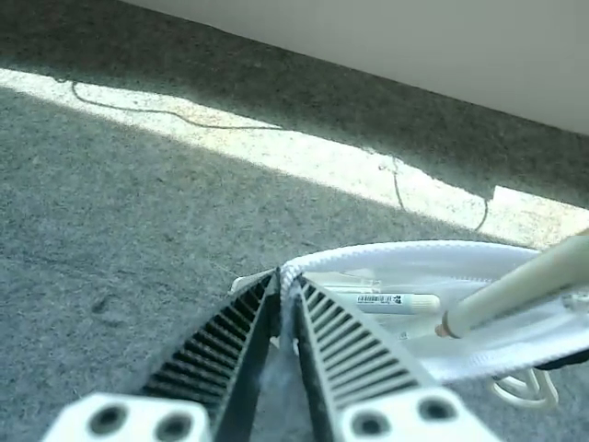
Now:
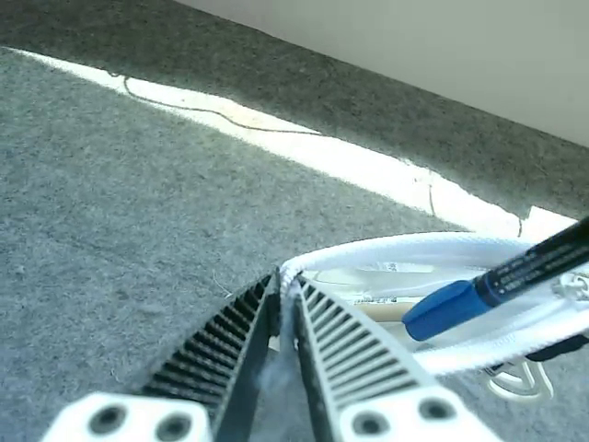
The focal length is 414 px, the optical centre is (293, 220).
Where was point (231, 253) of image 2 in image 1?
[195, 256]
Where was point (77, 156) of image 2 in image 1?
[25, 167]
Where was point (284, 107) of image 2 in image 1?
[242, 103]
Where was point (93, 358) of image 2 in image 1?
[54, 377]
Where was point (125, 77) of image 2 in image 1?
[73, 82]
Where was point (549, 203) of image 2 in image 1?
[513, 182]
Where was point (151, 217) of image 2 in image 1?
[108, 225]
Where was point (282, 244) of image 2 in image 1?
[248, 242]
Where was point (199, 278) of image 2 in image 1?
[162, 284]
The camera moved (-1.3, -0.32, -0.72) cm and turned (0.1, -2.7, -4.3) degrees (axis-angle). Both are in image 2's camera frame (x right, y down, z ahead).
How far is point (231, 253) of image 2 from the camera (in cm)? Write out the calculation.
Same point in image 1: (195, 256)
Lens distortion: small
Corrected for the turn = (195, 256) rotated by (-0.1, 2.7, 4.3) degrees = (213, 250)
Disparity in x = 213 - 231 = -18 px
Pixels from centre = 213 - 293 = -80 px
Depth = (focal length * move right - pixels from centre * move ahead) / disparity = (414 * (-1.3) - (-80) * (-0.72)) / (-18) = (-538.2 - 57.6) / (-18) = -595.8 / (-18) = 33.1 cm
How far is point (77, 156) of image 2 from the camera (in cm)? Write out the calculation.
Same point in image 1: (25, 167)
Lens distortion: small
Corrected for the turn = (25, 167) rotated by (-0.1, 2.7, 4.3) degrees = (56, 151)
Disparity in x = 56 - 77 = -21 px
Pixels from centre = 56 - 293 = -237 px
Depth = (focal length * move right - pixels from centre * move ahead) / disparity = (414 * (-1.3) - (-237) * (-0.72)) / (-21) = (-538.2 - 170.64) / (-21) = -708.84 / (-21) = 33.8 cm
